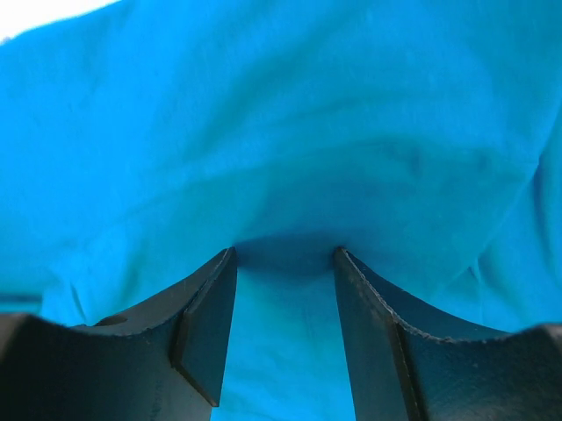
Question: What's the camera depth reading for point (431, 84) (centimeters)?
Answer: roughly 11.8 centimetres

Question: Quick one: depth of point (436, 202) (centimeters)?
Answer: roughly 13.4 centimetres

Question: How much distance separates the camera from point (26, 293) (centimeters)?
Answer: roughly 18.4 centimetres

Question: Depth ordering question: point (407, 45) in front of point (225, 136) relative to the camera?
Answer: yes

